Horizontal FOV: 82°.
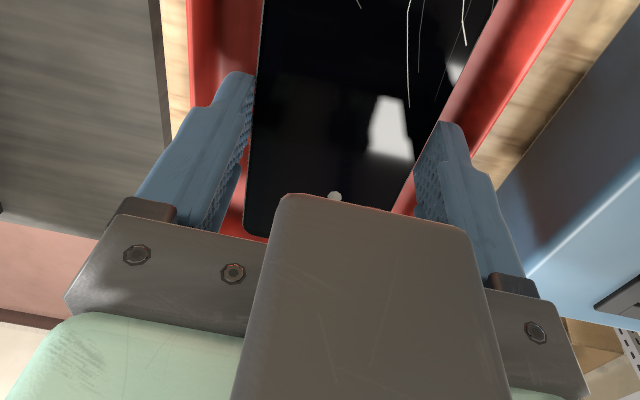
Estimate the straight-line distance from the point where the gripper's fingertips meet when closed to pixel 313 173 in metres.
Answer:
0.028

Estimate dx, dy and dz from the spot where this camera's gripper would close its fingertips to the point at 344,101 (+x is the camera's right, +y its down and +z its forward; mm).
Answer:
(1, -8, -10)

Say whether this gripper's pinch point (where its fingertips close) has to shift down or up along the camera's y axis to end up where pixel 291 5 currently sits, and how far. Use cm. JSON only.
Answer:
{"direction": "up", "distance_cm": 3.4}

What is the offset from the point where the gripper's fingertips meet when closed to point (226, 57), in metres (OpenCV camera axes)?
(-0.051, -0.034, 0.012)

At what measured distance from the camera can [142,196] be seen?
0.089 meters

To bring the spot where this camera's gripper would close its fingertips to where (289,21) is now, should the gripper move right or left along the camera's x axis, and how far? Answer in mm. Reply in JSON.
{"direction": "left", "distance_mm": 19}

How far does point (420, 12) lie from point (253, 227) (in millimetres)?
132

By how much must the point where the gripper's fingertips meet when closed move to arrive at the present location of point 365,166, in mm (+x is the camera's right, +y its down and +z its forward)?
(12, 16, 11)

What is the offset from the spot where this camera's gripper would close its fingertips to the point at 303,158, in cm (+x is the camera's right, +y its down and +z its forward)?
(-1.6, 1.2, 1.1)

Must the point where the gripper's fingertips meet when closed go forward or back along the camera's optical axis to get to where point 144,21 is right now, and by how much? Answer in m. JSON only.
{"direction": "forward", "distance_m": 0.117}

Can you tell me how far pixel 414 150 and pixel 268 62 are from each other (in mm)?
70

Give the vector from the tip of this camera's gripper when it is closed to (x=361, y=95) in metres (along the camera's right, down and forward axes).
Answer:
(0.007, -0.009, -0.013)

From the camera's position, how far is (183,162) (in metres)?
0.100

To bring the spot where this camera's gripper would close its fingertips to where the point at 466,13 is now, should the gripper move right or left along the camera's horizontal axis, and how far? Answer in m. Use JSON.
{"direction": "right", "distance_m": 0.039}

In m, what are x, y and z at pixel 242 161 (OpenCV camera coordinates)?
(-0.044, -0.022, 0.209)

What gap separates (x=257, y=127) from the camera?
15.7 centimetres

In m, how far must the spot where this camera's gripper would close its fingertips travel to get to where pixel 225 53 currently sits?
0.063

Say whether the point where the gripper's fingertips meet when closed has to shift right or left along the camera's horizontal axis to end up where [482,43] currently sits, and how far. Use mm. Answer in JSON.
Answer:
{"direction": "right", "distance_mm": 59}

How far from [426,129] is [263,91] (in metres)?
0.067

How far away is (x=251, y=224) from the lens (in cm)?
20.1
